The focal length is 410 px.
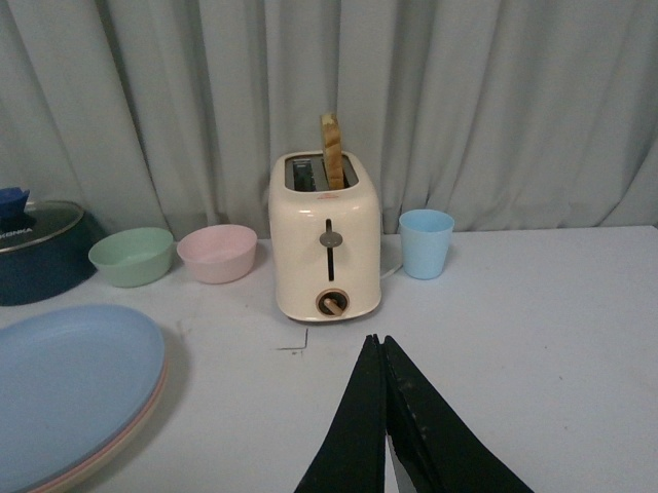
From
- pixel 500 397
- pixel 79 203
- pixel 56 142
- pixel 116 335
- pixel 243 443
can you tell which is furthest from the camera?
pixel 79 203

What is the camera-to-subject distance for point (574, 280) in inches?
22.88

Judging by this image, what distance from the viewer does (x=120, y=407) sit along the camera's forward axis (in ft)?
1.314

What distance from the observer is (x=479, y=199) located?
67.5cm

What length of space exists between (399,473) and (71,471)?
0.342m

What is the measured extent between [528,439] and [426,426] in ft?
1.208

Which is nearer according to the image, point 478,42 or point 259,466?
point 259,466

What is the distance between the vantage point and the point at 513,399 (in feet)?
1.331

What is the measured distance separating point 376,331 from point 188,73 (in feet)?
1.366

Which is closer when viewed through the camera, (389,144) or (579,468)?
(579,468)

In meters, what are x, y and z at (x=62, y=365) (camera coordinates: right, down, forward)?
(-0.300, 0.128, 0.454)

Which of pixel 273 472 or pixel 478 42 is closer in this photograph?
pixel 273 472

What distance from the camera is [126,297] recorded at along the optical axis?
0.581 metres

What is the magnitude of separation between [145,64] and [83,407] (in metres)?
0.429

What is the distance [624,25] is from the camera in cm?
53.4

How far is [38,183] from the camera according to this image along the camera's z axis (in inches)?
25.02

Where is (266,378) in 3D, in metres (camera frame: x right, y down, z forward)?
(-0.067, 0.135, 0.435)

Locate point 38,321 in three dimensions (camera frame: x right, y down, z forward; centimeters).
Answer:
(-34.9, 8.5, 48.7)

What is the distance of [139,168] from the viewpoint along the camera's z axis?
2.024 feet

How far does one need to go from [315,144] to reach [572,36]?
372 mm

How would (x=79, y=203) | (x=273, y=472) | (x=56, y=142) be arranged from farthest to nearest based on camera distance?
(x=79, y=203), (x=56, y=142), (x=273, y=472)

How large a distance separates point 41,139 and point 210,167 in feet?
0.798

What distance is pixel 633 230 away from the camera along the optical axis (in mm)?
709
